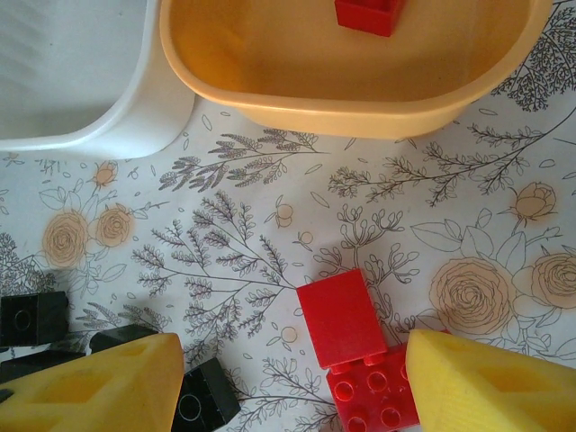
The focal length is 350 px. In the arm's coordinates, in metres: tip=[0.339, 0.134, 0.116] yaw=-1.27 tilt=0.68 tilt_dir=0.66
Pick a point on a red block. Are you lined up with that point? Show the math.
Red block: pixel (374, 17)
Going straight down, the gripper lands at: (336, 321)
Error right in the image ≈ 0.027 m
Error up in the image ≈ 0.156 m
Image right, in the arm's axes = (cos(yaw), sin(yaw)) = (cos(-1.27), sin(-1.27)) = (0.296, -0.955)
Image up, in the arm's axes = (-sin(yaw), cos(yaw)) = (0.955, 0.296)
Move = error right × image right + error up × image up = 0.027 × (0.296, -0.955) + 0.156 × (0.955, 0.296) = (0.157, 0.020) m
Goal = tip + move = (0.339, 0.134) + (0.157, 0.020) = (0.496, 0.154) m
Distance to move = √(0.157² + 0.020²) = 0.158 m
Lined up (within 0.02 m)? 0.158 ≥ 0.02, so no
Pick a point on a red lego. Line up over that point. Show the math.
Red lego: pixel (345, 330)
Going straight down, the gripper lands at: (336, 321)
Error right in the image ≈ 0.004 m
Error up in the image ≈ -0.004 m
Image right, in the arm's axes = (cos(yaw), sin(yaw)) = (cos(-1.27), sin(-1.27)) = (0.296, -0.955)
Image up, in the arm's axes = (-sin(yaw), cos(yaw)) = (0.955, 0.296)
Move = error right × image right + error up × image up = 0.004 × (0.296, -0.955) + (-0.004) × (0.955, 0.296) = (-0.003, -0.005) m
Goal = tip + move = (0.339, 0.134) + (-0.003, -0.005) = (0.336, 0.129) m
Distance to move = √((-0.003)² + (-0.005)²) = 0.006 m
Lined up before moving (within 0.02 m)? 0.006 < 0.02, so yes
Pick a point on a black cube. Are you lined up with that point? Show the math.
Black cube: pixel (34, 319)
Going straight down, the gripper lands at: (336, 321)
Error right in the image ≈ -0.188 m
Error up in the image ≈ -0.001 m
Image right, in the arm's axes = (cos(yaw), sin(yaw)) = (cos(-1.27), sin(-1.27)) = (0.296, -0.955)
Image up, in the arm's axes = (-sin(yaw), cos(yaw)) = (0.955, 0.296)
Move = error right × image right + error up × image up = -0.188 × (0.296, -0.955) + (-0.001) × (0.955, 0.296) = (-0.057, 0.179) m
Goal = tip + move = (0.339, 0.134) + (-0.057, 0.179) = (0.282, 0.313) m
Distance to move = √((-0.057)² + 0.179²) = 0.188 m
Lined up (within 0.02 m)? 0.188 ≥ 0.02, so no
